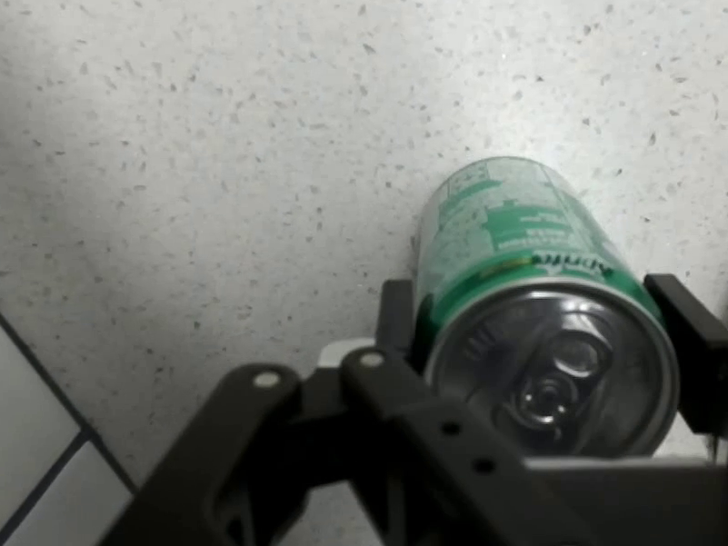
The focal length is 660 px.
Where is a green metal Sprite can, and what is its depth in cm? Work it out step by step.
Pixel: (543, 340)
Endpoints: (418, 307), (656, 307)
Apparent size = 656 - 418 = 238 px
Real size ≈ 5.1 cm
Depth = focal length · real size / apparent size = 660 · 5.1 / 238 = 14.1 cm
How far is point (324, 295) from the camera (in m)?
0.25
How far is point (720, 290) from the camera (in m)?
0.24
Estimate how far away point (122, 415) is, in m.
0.28
